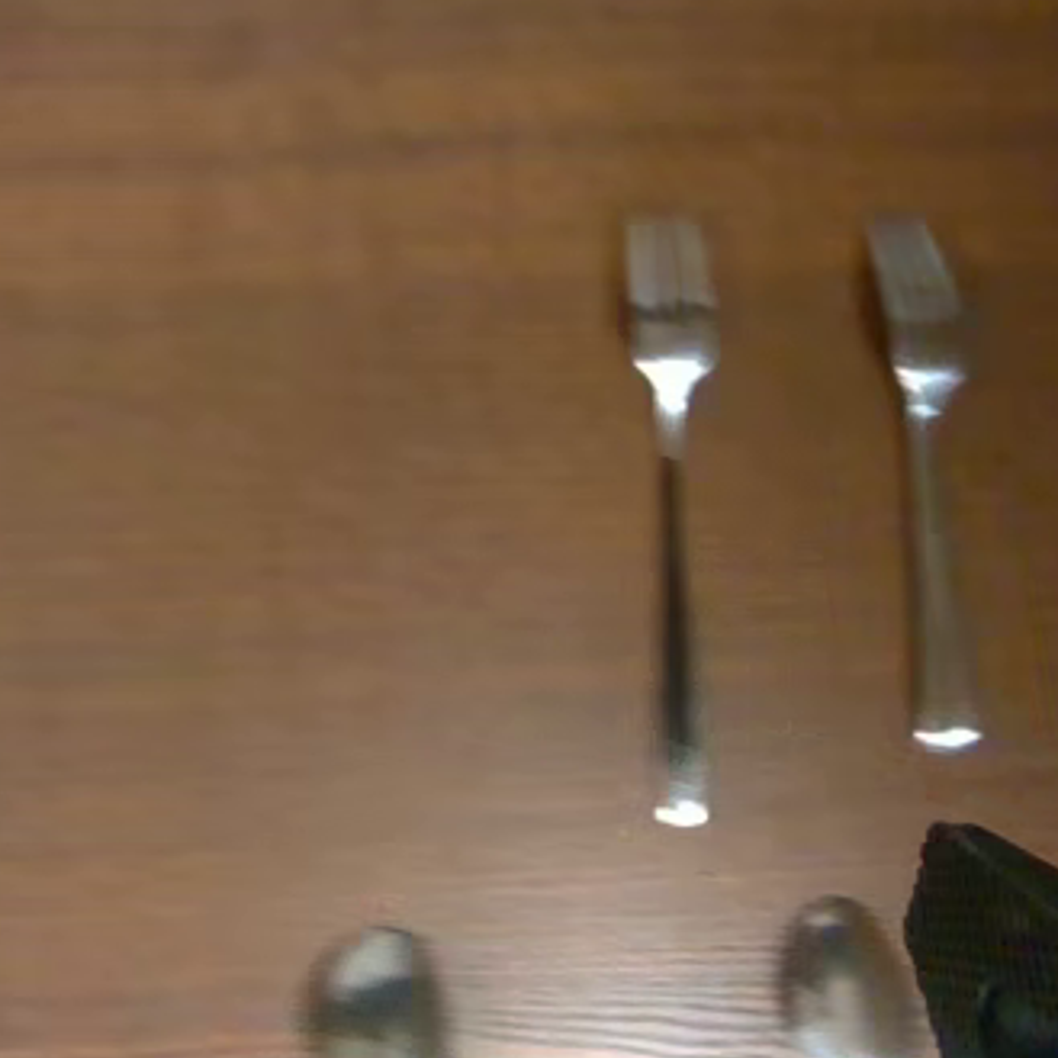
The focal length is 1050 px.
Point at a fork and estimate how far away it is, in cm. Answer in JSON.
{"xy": [673, 303], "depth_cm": 35.4}
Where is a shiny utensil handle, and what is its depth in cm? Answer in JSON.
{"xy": [943, 651], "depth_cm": 36.4}
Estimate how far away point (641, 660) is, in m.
0.35
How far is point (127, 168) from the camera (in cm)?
34.4
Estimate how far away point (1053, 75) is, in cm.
37.7
